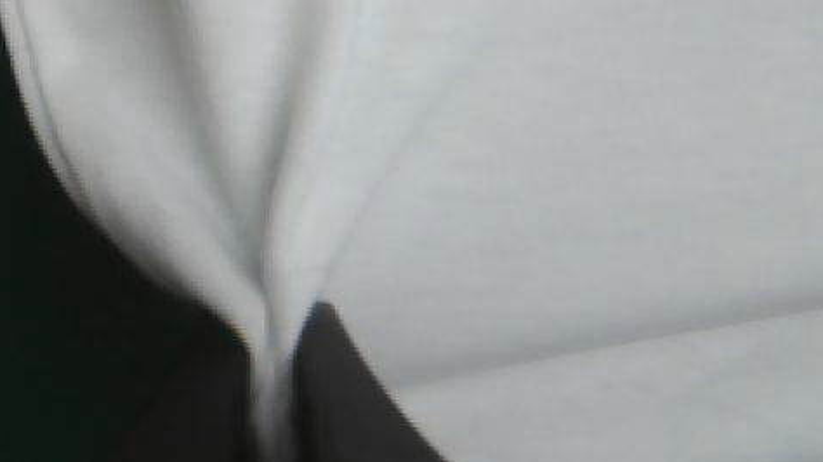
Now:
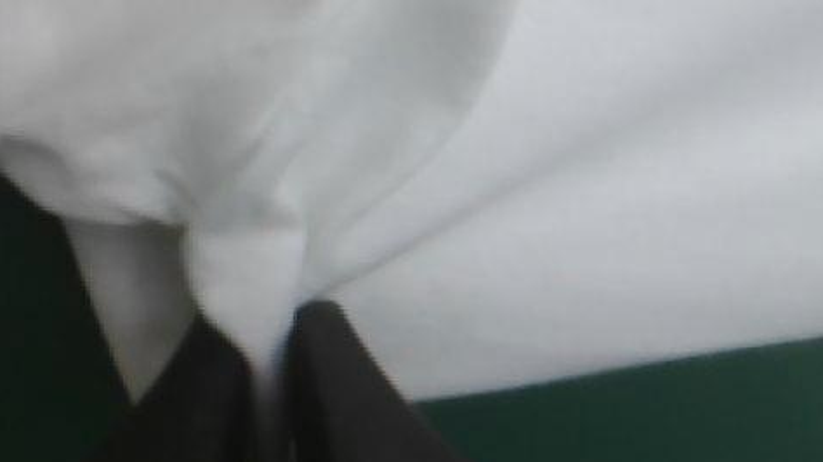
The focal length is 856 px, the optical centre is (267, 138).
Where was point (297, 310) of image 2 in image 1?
moved
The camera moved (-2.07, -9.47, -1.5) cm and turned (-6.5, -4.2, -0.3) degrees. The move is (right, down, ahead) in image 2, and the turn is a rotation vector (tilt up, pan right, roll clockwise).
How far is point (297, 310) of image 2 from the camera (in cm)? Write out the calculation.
Same point in image 1: it moved, so can't triangulate
Estimated depth ≈ 11.2 cm
